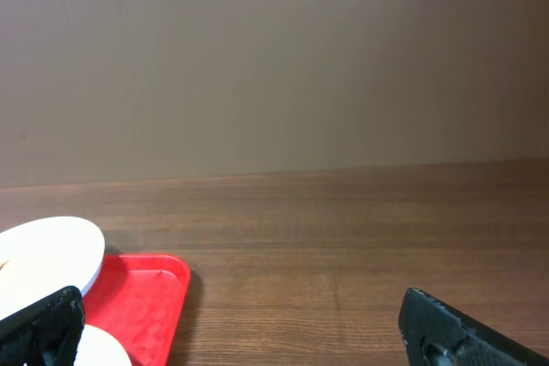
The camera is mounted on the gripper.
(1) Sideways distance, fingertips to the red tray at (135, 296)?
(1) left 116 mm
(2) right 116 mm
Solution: 1
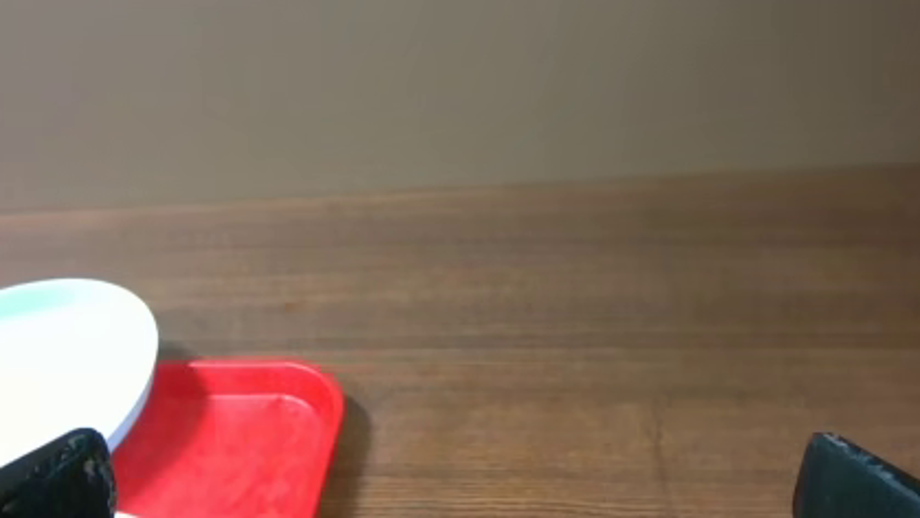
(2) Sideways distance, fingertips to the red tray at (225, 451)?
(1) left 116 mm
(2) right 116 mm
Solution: 1
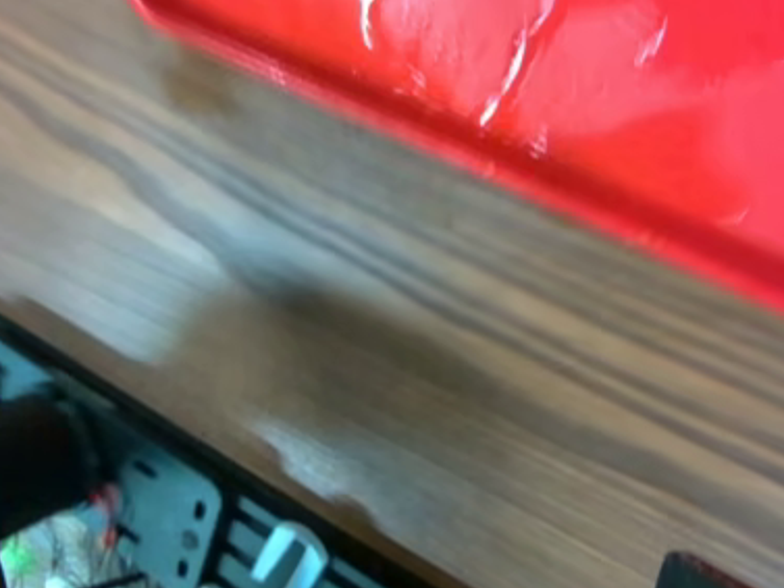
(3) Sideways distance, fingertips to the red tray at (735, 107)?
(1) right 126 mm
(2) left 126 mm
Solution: 1
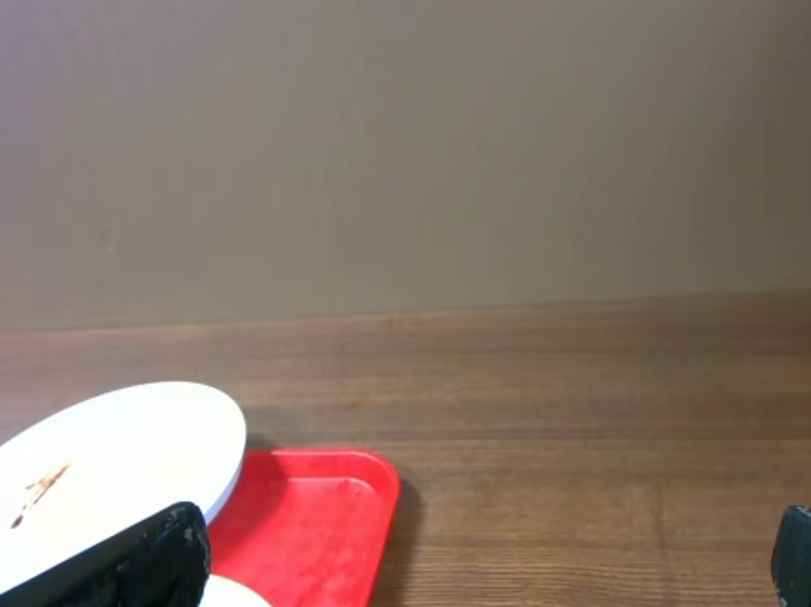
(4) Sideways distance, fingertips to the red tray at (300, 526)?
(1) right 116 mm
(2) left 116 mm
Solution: 2
